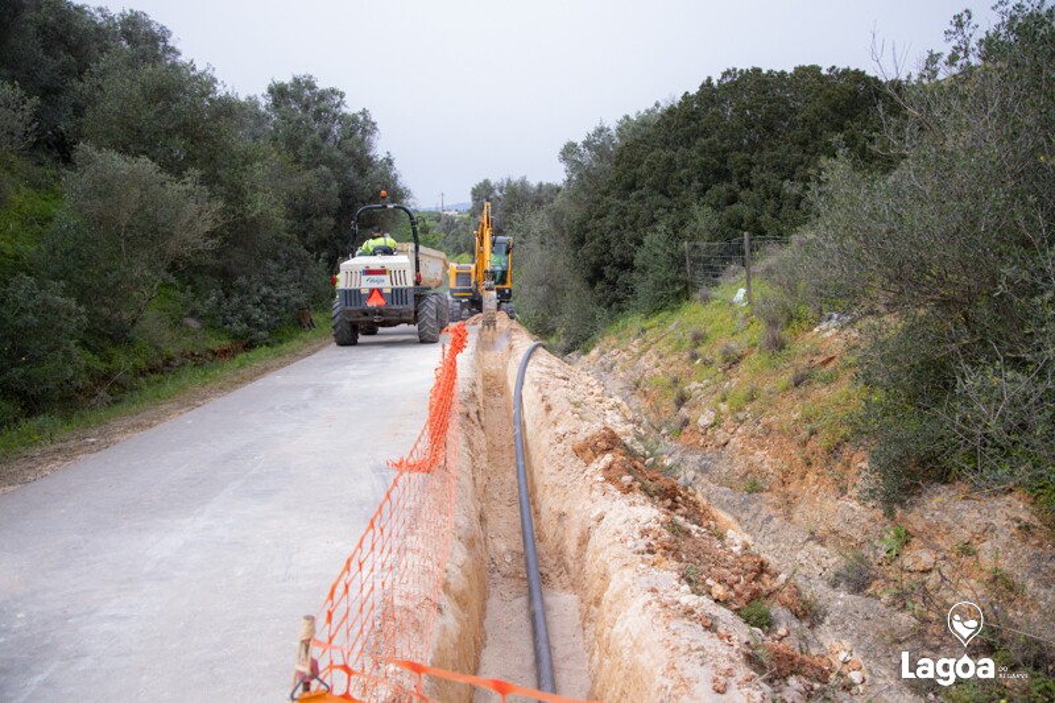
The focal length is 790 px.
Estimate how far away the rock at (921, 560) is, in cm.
702.0
